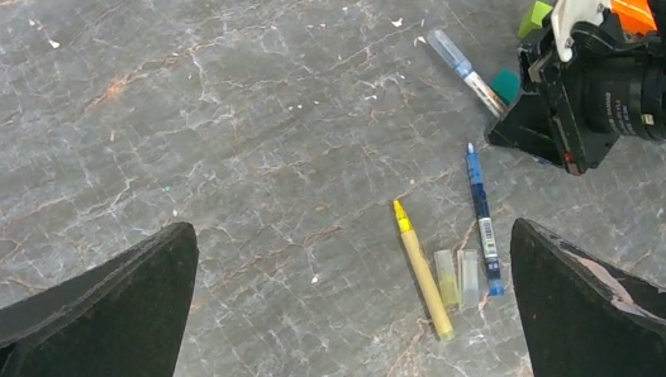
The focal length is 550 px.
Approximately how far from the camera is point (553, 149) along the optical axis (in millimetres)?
385

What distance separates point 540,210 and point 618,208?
72 millimetres

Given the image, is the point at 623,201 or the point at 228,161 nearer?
the point at 228,161

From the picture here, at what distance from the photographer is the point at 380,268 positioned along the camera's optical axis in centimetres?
39.3

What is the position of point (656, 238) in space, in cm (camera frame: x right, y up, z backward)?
(26.6, -4.1, -43.6)

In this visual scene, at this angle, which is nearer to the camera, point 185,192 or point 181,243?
point 181,243

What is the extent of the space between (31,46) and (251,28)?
0.522 feet

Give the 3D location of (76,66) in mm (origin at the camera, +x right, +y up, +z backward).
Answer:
(-186, 89, -402)

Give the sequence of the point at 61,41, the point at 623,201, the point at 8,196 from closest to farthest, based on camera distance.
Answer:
the point at 8,196 < the point at 61,41 < the point at 623,201

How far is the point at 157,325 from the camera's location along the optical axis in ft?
0.396

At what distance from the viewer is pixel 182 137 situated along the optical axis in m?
0.398

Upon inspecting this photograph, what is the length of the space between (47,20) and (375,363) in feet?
1.125

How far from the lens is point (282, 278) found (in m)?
0.380

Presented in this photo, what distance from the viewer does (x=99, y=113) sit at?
1.292ft

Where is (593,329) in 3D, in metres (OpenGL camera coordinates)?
(0.046, -0.025, -0.095)

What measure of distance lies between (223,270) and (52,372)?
0.298m

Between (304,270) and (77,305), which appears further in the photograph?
(304,270)

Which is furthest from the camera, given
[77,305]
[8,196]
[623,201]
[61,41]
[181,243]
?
[623,201]

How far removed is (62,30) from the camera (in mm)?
408

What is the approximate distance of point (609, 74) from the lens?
306mm

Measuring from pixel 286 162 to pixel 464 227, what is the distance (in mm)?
142

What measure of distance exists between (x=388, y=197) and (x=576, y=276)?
0.308 metres

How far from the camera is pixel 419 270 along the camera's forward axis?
38.8cm
